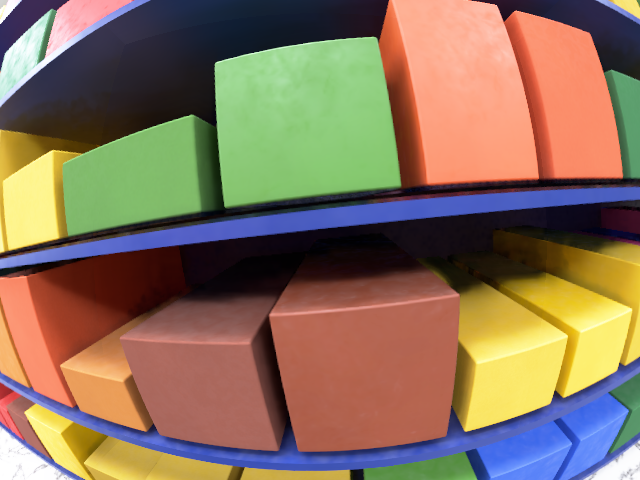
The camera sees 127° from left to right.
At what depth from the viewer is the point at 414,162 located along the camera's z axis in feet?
1.673

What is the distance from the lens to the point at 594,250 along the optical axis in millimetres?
672

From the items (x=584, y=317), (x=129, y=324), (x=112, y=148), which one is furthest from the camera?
(x=129, y=324)

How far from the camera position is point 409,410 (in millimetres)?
509

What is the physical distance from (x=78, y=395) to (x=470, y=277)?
57.56 inches

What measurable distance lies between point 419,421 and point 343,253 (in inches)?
24.33

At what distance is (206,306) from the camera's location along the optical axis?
0.742m

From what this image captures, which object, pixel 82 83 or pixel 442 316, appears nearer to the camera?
pixel 442 316

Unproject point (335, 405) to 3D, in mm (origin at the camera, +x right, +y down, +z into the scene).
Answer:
(31, 334, 516)

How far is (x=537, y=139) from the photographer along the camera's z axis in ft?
1.511

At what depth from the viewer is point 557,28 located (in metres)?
0.371

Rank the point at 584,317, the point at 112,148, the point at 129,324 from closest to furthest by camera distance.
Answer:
the point at 112,148, the point at 584,317, the point at 129,324

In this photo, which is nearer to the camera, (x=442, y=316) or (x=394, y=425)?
(x=442, y=316)

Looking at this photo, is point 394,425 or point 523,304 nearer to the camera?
point 394,425

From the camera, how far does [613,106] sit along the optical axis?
15.94 inches

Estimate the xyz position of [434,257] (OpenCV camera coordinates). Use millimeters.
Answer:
(603, 92, 1439)

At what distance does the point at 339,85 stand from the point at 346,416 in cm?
63.0

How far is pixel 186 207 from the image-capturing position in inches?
18.96

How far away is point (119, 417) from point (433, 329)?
86.8cm

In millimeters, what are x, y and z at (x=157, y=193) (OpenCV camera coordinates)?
(-307, -88, 482)

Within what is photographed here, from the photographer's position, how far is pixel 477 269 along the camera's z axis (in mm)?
1113

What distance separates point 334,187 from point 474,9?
48.1 centimetres

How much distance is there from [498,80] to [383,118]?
251mm
